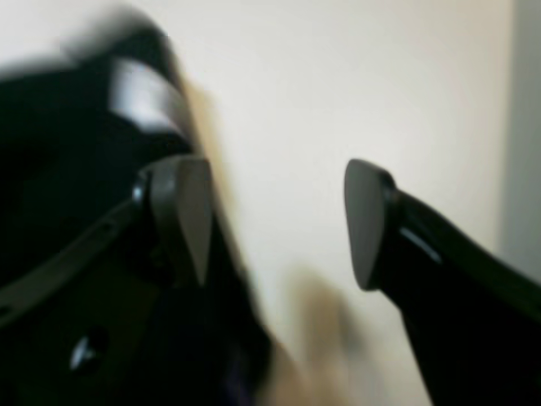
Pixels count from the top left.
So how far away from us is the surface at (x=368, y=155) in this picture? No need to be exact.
20 centimetres
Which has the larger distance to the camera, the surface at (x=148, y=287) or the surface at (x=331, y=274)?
the surface at (x=331, y=274)
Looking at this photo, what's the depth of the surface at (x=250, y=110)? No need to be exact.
20 centimetres
